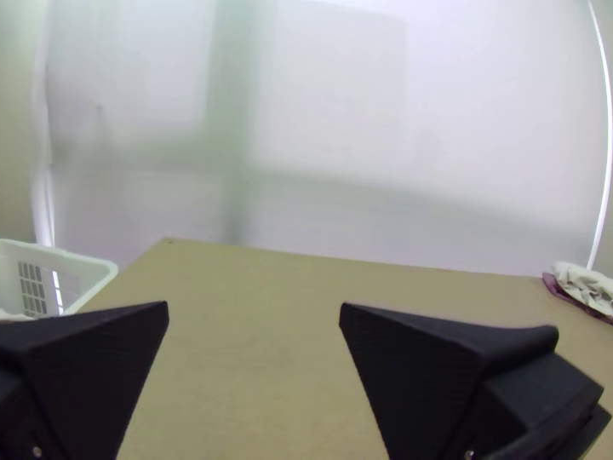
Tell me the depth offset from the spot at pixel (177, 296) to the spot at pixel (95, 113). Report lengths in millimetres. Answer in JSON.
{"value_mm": 148}
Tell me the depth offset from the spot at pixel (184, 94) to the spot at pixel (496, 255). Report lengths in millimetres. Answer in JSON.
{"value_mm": 179}
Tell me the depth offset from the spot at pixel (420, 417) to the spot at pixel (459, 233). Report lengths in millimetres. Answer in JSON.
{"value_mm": 614}
